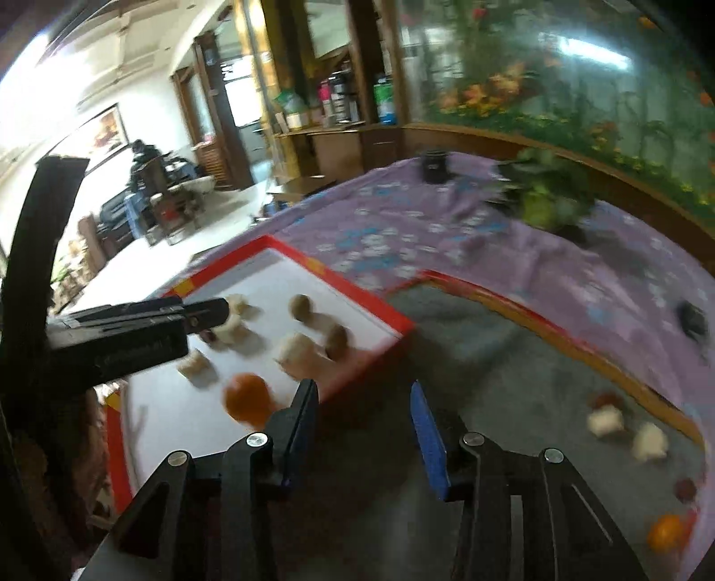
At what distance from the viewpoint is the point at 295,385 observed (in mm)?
195

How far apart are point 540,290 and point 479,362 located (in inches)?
4.77

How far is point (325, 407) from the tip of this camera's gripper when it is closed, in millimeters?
45

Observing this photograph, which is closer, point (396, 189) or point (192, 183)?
point (396, 189)

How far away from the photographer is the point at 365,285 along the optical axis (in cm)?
28.1

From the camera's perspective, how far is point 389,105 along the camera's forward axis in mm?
1141

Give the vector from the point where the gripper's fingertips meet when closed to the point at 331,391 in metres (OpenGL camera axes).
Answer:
(-0.018, -0.007, -0.030)

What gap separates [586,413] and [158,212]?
3435 mm

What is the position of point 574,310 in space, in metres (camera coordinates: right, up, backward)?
(0.209, 0.007, -0.210)

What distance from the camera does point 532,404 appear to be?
6.34 inches

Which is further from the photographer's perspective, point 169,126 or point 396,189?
point 169,126

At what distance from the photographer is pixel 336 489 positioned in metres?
0.145

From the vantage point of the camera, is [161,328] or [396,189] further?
[396,189]

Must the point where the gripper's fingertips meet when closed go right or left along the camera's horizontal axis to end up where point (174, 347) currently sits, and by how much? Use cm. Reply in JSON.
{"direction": "left", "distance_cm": 8.1}

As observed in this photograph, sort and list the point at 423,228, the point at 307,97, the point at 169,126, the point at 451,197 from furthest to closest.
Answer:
the point at 169,126
the point at 307,97
the point at 451,197
the point at 423,228

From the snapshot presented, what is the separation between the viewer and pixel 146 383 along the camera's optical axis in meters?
0.214

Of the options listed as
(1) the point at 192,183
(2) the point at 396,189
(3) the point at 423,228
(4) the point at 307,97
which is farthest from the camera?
(1) the point at 192,183

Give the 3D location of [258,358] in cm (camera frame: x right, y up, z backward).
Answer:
(-8.5, -3.4, -21.8)

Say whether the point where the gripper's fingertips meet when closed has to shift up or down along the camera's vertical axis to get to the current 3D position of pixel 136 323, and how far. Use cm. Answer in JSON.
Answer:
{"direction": "up", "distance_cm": 3.4}

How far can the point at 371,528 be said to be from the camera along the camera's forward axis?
126mm

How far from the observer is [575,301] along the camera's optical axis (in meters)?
0.219

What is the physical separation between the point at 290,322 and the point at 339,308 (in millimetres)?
46

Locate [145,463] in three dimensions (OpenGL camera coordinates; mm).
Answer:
(-177, -120, -151)

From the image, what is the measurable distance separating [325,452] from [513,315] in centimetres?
18.4

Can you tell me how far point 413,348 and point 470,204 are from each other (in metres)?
0.295

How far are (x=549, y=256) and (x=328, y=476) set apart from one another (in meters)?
0.322

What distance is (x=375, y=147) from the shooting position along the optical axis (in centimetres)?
130.7
